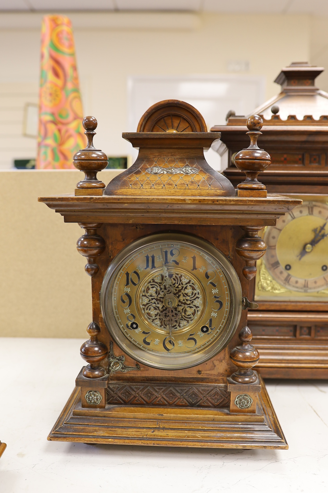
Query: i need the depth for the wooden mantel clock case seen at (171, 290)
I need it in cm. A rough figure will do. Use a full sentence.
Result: The distance between the lens and the wooden mantel clock case seen at (171, 290) is 72 cm.
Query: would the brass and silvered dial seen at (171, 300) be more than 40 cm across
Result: No.
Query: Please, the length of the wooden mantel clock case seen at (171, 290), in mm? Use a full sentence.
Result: Based on the photo, the length of the wooden mantel clock case seen at (171, 290) is estimated at 411 mm.
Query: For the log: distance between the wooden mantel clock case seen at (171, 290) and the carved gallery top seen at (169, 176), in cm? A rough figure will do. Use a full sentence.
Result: The estimated distance from the carved gallery top seen at (169, 176) to the wooden mantel clock case seen at (171, 290) is 13 cm.
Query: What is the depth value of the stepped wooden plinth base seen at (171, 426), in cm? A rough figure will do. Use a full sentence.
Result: The camera is separated from the stepped wooden plinth base seen at (171, 426) by 70 cm.
